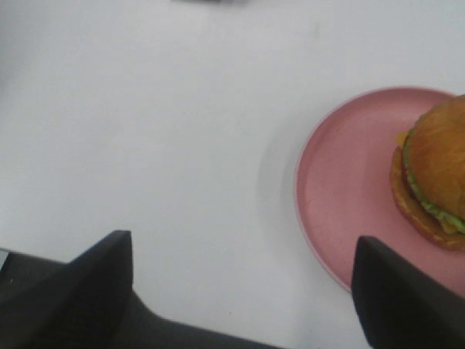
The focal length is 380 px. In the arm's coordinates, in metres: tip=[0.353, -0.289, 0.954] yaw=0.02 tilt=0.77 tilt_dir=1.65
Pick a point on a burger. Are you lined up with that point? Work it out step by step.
Burger: at (451, 174)
Spot straight below the gripper: (254, 301)
Error right in the image: about 0.130 m
Error up in the image: about 0.073 m
Image right, in the arm's axes = (cos(yaw), sin(yaw)) = (cos(0.02), sin(0.02)) = (1.000, 0.020)
Image up, in the arm's axes = (-sin(yaw), cos(yaw)) = (-0.020, 1.000)
Move = error right * image right + error up * image up = 0.130 * (1.000, 0.020) + 0.073 * (-0.020, 1.000) = (0.129, 0.076) m
Goal = tip + move = (0.353, -0.289) + (0.129, 0.076) = (0.482, -0.213) m
Length of the move = sqrt(0.129^2 + 0.076^2) = 0.150 m
Lined up (within 0.02 m)? 0.150 >= 0.02, so no
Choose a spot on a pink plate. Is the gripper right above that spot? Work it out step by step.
Pink plate: at (347, 189)
Spot straight below the gripper: (254, 301)
Error right in the image: about 0.084 m
Error up in the image: about 0.093 m
Image right, in the arm's axes = (cos(yaw), sin(yaw)) = (cos(0.02), sin(0.02)) = (1.000, 0.020)
Image up, in the arm's axes = (-sin(yaw), cos(yaw)) = (-0.020, 1.000)
Move = error right * image right + error up * image up = 0.084 * (1.000, 0.020) + 0.093 * (-0.020, 1.000) = (0.082, 0.095) m
Goal = tip + move = (0.353, -0.289) + (0.082, 0.095) = (0.435, -0.194) m
Length of the move = sqrt(0.082^2 + 0.095^2) = 0.125 m
Lined up (within 0.02 m)? 0.125 >= 0.02, so no
